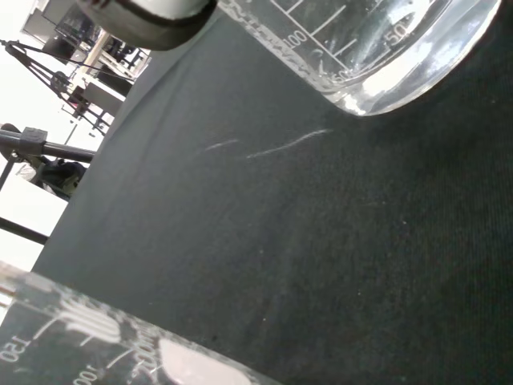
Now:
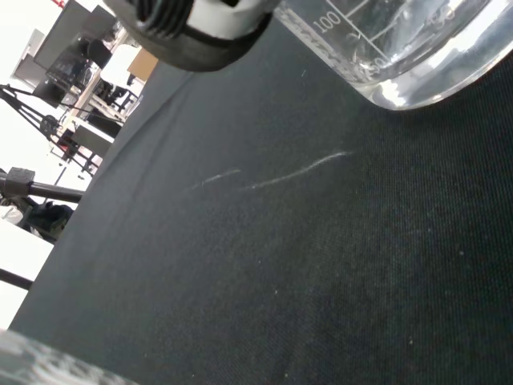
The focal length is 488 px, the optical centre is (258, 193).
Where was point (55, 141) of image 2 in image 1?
[66, 98]
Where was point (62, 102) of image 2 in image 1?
[72, 59]
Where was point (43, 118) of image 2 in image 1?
[53, 75]
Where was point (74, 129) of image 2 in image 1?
[84, 86]
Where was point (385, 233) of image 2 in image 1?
[350, 204]
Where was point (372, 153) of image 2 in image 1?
[348, 132]
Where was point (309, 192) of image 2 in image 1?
[294, 165]
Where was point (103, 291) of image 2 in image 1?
[114, 247]
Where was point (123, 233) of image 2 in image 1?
[132, 195]
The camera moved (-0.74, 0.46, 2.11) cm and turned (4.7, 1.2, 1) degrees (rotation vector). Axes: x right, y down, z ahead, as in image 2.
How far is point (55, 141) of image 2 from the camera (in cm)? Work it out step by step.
Same point in image 1: (66, 98)
Lens distortion: small
Corrected for the turn = (66, 98) rotated by (-4.7, -1.2, -1) degrees = (55, 142)
Parallax in y = 142 - 141 = 1 px, too small to triangulate
Depth ≈ 616.1 cm
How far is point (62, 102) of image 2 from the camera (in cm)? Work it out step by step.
Same point in image 1: (72, 59)
Lens distortion: small
Corrected for the turn = (72, 59) rotated by (-4.7, -1.2, -1) degrees = (62, 104)
Parallax in y = 104 - 102 = 2 px, too small to triangulate
Depth ≈ 616.1 cm
